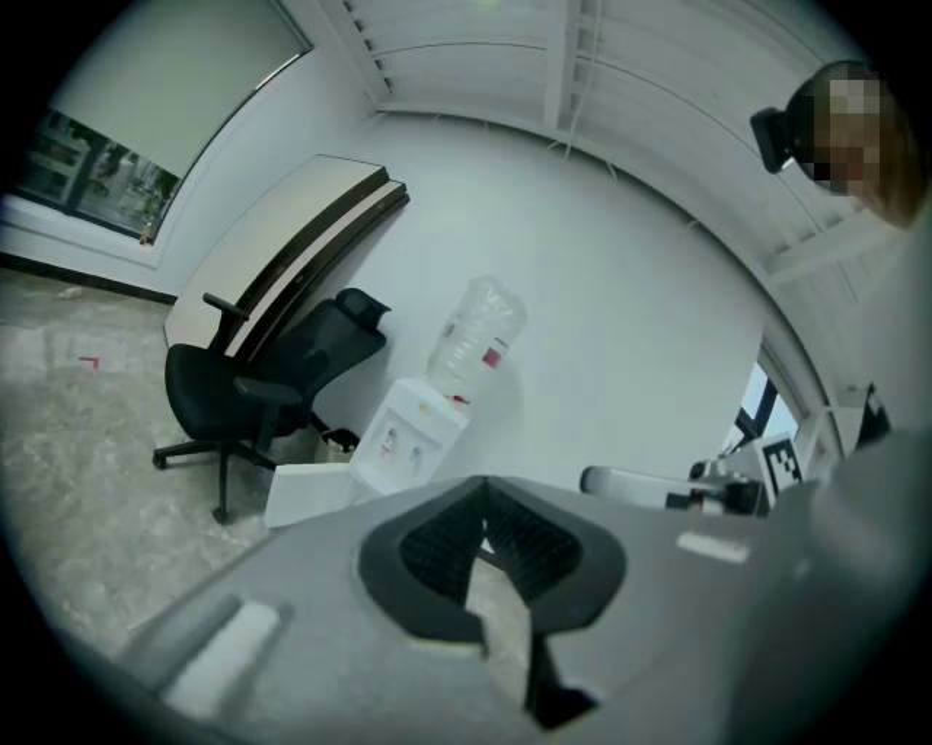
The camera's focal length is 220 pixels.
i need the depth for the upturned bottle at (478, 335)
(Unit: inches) 29.4 in
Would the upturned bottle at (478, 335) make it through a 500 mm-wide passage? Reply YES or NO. YES
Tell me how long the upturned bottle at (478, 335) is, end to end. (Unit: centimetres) 44.5 cm
